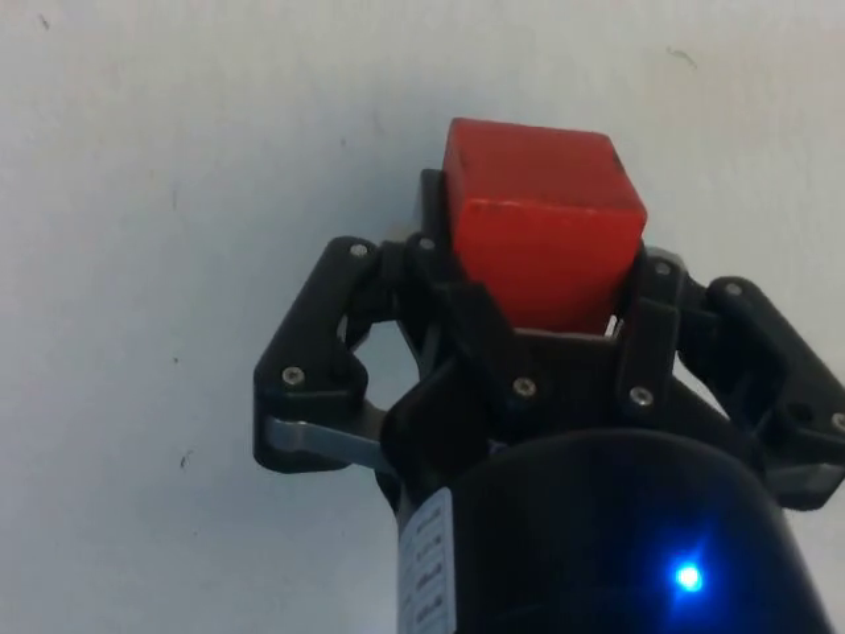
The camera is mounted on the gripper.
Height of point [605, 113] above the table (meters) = 0.000
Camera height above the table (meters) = 0.333
